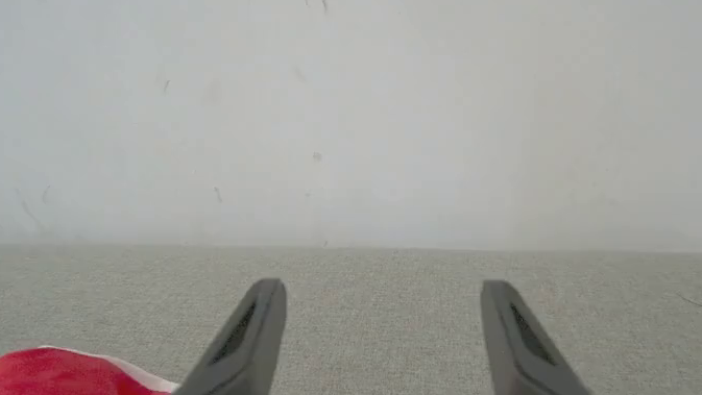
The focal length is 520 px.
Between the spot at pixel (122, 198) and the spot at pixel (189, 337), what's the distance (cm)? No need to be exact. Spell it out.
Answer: thirty-five centimetres
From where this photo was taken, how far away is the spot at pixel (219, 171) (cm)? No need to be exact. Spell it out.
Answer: sixty centimetres
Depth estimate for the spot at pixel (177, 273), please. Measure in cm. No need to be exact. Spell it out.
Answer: forty-three centimetres
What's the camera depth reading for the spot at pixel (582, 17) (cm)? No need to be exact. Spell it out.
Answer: forty-five centimetres
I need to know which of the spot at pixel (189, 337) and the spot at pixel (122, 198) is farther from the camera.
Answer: the spot at pixel (122, 198)
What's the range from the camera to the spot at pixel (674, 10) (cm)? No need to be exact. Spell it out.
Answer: forty-three centimetres
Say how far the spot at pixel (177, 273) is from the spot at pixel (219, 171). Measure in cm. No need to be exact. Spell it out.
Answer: nineteen centimetres
